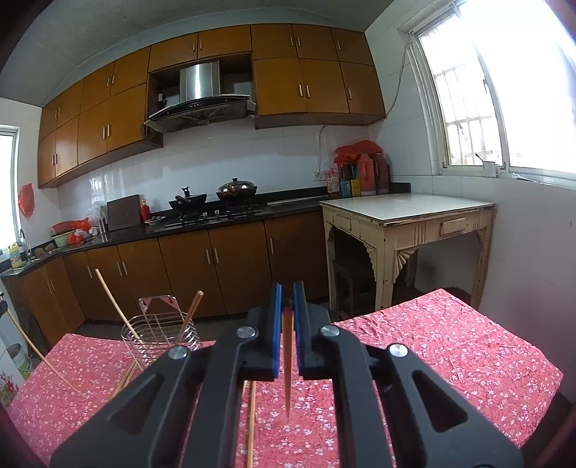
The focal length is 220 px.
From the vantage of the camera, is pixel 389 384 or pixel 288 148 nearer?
pixel 389 384

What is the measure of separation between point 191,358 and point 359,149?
1979 millimetres

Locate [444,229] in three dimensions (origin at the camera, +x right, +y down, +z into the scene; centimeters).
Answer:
(62.1, -2.1, 71.8)

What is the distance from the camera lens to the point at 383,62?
4.311ft

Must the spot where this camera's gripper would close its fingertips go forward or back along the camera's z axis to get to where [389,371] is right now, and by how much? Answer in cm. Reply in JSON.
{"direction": "back", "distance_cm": 7.0}

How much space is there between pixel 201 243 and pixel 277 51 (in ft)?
5.20

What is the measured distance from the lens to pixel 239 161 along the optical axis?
1808 mm

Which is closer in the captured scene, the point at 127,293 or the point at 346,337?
the point at 346,337

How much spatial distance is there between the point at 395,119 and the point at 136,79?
7.110ft

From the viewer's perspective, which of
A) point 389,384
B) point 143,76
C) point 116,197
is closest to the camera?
point 389,384

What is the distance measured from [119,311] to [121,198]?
1893 mm

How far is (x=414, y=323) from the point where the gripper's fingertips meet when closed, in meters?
0.44

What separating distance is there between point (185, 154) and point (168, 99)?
0.61 metres

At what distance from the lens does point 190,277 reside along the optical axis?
1392 mm

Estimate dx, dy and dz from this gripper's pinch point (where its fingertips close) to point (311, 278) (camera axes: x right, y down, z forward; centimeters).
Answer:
(17.2, 27.4, 141.9)

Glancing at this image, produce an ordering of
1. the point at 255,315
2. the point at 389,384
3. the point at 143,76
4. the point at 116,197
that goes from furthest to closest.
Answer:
the point at 116,197
the point at 143,76
the point at 255,315
the point at 389,384

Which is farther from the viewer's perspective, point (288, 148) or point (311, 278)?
point (288, 148)

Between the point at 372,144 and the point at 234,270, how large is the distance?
1.58 meters

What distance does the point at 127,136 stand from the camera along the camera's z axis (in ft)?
4.15

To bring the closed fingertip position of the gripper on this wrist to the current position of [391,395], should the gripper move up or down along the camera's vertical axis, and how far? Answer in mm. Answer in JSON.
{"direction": "down", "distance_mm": 16}

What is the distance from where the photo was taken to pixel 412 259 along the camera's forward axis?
1564 millimetres

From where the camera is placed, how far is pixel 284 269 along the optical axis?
4.905 feet

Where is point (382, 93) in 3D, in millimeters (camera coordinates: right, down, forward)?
(828, -1231, 1506)

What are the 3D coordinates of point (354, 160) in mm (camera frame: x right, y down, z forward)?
(567, -632, 1749)

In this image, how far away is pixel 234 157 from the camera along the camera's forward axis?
179.3 cm

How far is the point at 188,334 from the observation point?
0.31 meters

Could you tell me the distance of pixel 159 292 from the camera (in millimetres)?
1373
